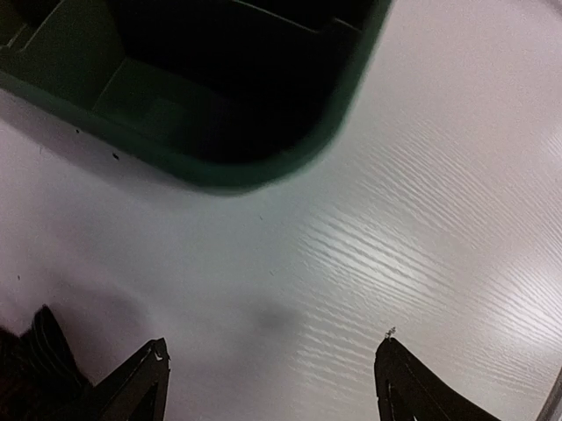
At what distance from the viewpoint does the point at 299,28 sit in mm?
86

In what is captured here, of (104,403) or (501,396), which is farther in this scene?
(501,396)

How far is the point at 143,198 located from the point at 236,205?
0.048 m

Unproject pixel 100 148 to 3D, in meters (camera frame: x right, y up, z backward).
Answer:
(-0.094, 0.031, -0.143)

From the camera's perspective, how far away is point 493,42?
0.187 metres

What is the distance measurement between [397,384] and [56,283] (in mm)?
167

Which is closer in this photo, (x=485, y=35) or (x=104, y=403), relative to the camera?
(x=104, y=403)

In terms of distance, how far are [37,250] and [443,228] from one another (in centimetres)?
23.7

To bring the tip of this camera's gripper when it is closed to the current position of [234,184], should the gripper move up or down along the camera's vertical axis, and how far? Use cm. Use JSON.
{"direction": "up", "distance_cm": 5.7}

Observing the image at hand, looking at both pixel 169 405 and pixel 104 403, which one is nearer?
pixel 104 403

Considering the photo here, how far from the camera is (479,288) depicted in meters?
0.156

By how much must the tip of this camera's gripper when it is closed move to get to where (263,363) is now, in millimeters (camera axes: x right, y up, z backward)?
(-4, -28, -46)

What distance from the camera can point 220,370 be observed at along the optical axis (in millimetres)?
136

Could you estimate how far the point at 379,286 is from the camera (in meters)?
0.150

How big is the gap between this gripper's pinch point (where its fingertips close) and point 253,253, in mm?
60

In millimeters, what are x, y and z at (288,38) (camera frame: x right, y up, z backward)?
(5, 58, -93)

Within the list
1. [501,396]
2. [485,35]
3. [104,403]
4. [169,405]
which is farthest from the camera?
[485,35]

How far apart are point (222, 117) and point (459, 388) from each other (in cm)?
22.7

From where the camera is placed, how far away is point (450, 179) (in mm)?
162

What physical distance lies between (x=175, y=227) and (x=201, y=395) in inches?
3.55

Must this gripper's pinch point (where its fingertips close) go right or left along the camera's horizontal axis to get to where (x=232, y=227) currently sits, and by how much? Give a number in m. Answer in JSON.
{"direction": "left", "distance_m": 0.020}

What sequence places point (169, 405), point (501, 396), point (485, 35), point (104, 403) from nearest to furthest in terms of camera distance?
point (104, 403) → point (169, 405) → point (501, 396) → point (485, 35)

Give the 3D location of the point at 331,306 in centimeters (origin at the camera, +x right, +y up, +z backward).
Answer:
(3.0, -5.2, -14.6)

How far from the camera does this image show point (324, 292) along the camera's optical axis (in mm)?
146

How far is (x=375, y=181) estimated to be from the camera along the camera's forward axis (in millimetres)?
156

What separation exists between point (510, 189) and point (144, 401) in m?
0.244

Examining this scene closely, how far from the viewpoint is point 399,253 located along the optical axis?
15.3cm
